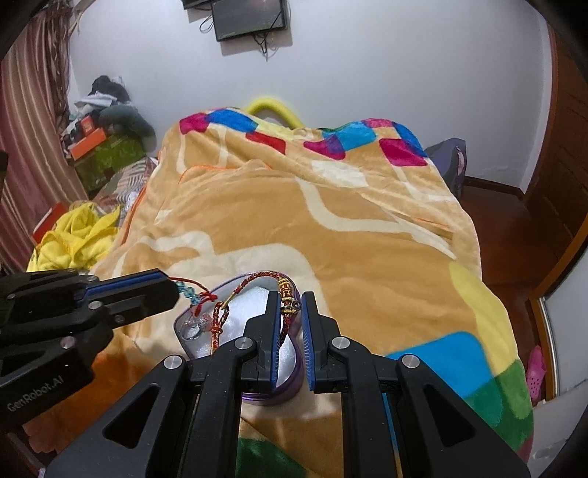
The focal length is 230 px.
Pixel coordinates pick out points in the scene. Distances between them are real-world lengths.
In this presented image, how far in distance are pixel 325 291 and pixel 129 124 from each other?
173.7 cm

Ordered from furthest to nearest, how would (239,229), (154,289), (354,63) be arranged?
1. (354,63)
2. (239,229)
3. (154,289)

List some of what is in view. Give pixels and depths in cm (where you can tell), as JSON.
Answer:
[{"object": "red-and-gold braided bracelet", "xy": [286, 295]}, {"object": "orange patchwork blanket", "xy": [331, 206], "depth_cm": 25.6}]

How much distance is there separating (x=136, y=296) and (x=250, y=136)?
51.1 cm

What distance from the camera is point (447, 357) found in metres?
0.126

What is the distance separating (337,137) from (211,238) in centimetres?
50.4

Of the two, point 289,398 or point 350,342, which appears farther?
point 289,398

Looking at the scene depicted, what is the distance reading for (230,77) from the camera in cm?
105.8

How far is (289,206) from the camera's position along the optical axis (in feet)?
0.832

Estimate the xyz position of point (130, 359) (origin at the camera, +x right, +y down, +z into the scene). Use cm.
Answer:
(-13.9, 10.3, 14.6)

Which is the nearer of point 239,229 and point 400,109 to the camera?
point 239,229

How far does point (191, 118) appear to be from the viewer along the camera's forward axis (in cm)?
51.9

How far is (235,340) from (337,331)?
42 millimetres

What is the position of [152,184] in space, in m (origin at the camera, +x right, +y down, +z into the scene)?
(-0.339, -0.148, 0.490)

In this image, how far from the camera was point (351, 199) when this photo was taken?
0.897 ft

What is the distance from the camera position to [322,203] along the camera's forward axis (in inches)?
10.19

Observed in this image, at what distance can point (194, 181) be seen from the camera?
43.3cm

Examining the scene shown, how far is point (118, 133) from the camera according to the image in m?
1.128
